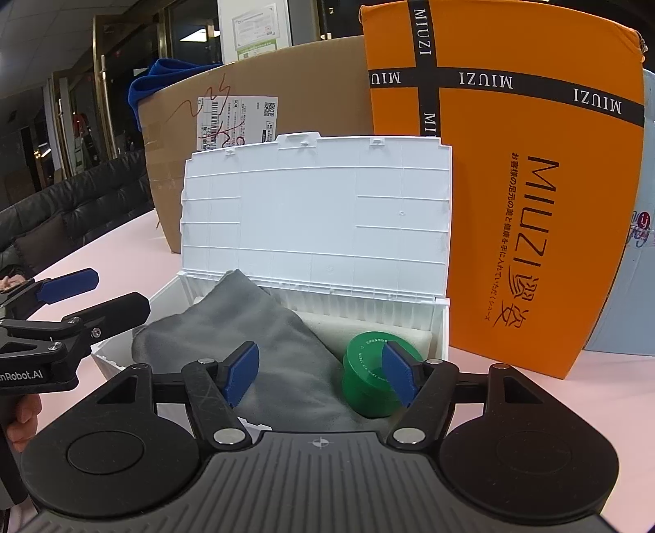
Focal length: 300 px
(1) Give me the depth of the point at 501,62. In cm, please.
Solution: 12.9 cm.
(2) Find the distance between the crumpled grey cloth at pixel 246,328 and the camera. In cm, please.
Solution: 19.7 cm.
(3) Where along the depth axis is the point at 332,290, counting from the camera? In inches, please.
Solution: 7.8 in.
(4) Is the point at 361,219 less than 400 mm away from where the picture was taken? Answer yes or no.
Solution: Yes.
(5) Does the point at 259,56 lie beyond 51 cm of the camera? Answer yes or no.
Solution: No.
